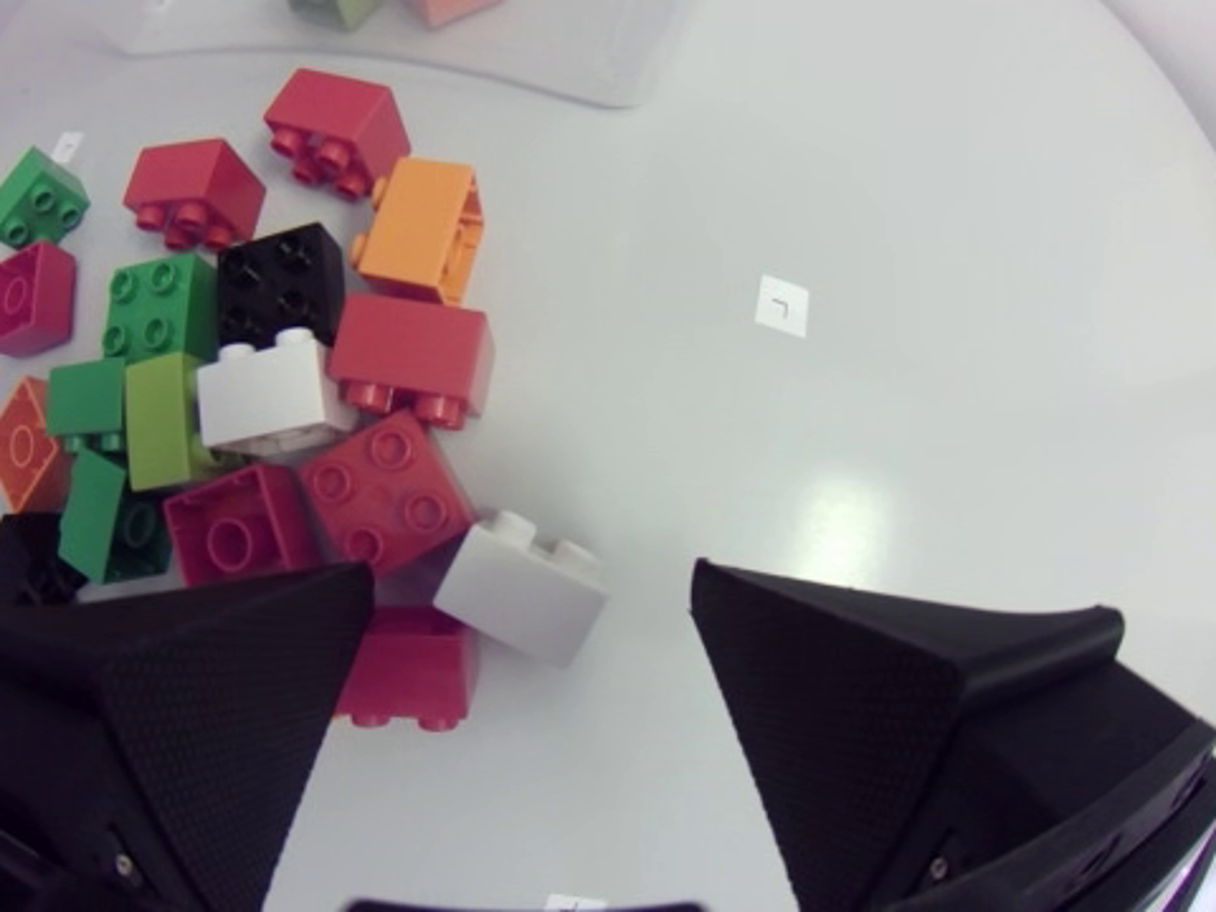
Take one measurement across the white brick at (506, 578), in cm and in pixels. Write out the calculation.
Actual size ≈ 3.2 cm
Opposite edges: (456, 553), (594, 622)
Size in pixels = √((594 − 456)² + (622 − 553)²) = 154 px
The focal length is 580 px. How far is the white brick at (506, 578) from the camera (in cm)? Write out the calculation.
Distance = focal length × actual size ÷ size in pixels = 580 × 3.2 ÷ 154 = 12.1 cm
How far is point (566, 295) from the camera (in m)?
0.152
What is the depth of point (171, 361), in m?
0.118
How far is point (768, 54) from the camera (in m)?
0.164
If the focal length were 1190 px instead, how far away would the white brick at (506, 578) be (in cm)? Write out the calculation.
Distance = focal length × actual size ÷ size in pixels = 1190 × 3.2 ÷ 154 = 24.7 cm
